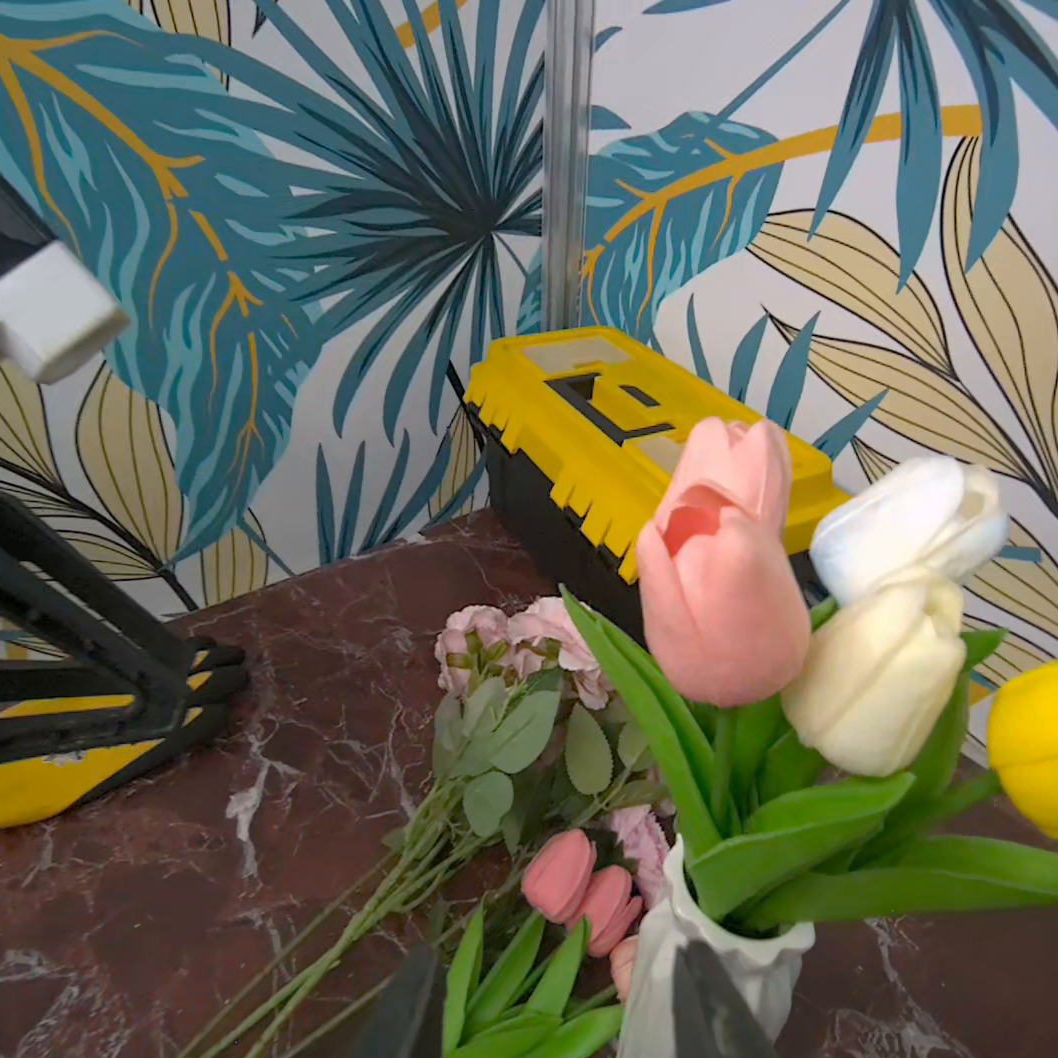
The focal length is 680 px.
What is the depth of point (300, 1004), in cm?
36.9
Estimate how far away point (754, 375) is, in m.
0.613
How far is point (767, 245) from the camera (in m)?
0.564
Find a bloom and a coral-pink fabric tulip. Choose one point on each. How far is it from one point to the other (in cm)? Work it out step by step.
Bloom: at (926, 518), depth ≈ 15.3 cm
Coral-pink fabric tulip: at (726, 618), depth ≈ 12.9 cm
Gap across the image ≈ 5.5 cm
Depth gap = 15.3 − 12.9 = 2.4 cm
Total distance = √(gap across the image² + depth gap²) = √(5.5² + 2.4²) = 6.0 cm
